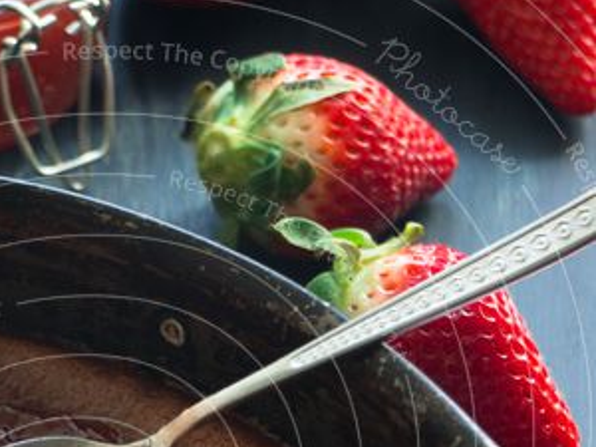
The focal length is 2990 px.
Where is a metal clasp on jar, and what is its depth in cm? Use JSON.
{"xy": [88, 76], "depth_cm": 57.9}
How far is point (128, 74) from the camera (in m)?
0.600
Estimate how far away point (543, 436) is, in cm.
52.2
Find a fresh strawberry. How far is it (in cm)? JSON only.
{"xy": [453, 342], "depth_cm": 51.7}
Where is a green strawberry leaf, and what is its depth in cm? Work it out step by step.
Location: (298, 98)
Opposite edges: (251, 120), (346, 80)
Size in pixels = √((346 - 251)² + (120 - 80)²) = 103 px
True size ≈ 1.9 cm
Depth = focal length × true size / size in pixels = 2990 × 1.9 / 103 = 55.2 cm
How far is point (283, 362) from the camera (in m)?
0.490
